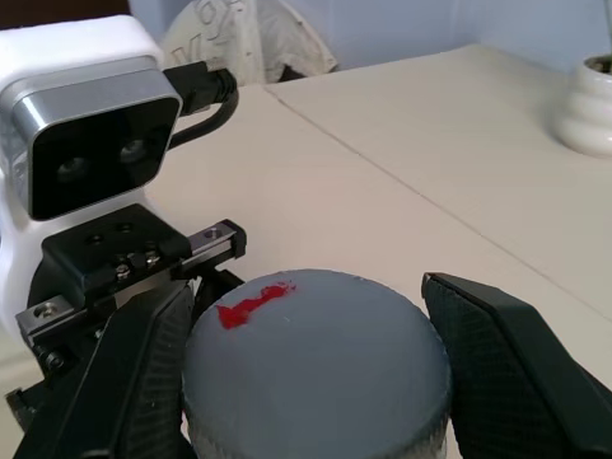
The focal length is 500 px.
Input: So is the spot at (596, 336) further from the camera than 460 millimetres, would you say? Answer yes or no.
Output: No.
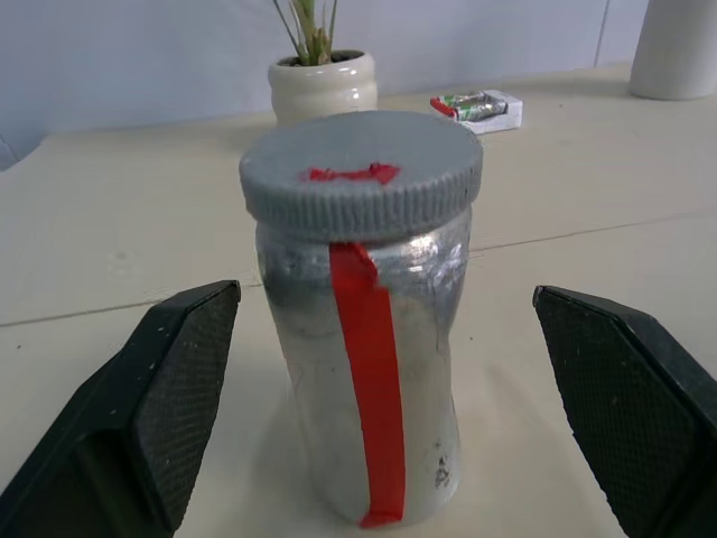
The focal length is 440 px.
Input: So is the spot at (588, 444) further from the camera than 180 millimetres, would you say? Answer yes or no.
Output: No.
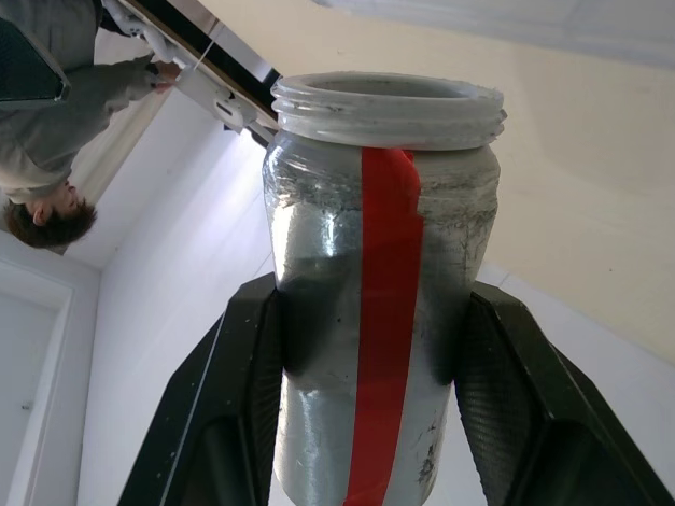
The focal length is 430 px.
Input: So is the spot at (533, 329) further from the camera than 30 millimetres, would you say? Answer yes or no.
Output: Yes.
